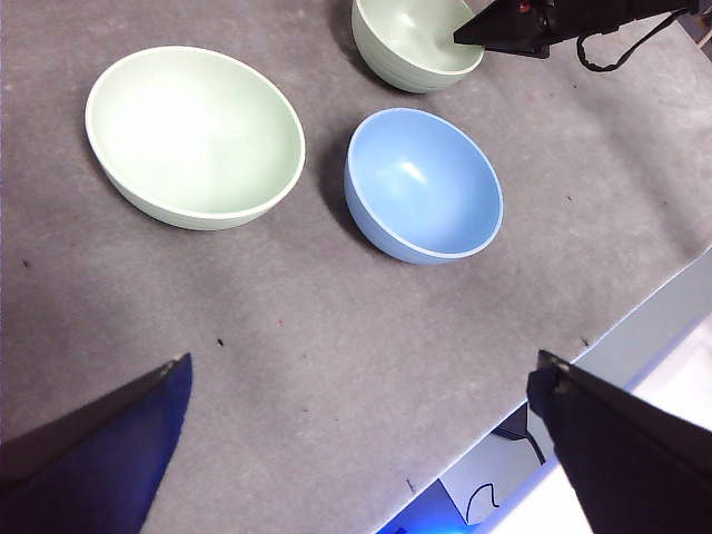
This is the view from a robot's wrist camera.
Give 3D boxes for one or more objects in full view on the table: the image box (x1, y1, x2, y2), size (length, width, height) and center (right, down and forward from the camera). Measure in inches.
- blue bowl: [345, 108, 503, 265]; [5.4, 5.2, 2.2]; [1.9, -2.3, 16.5] in

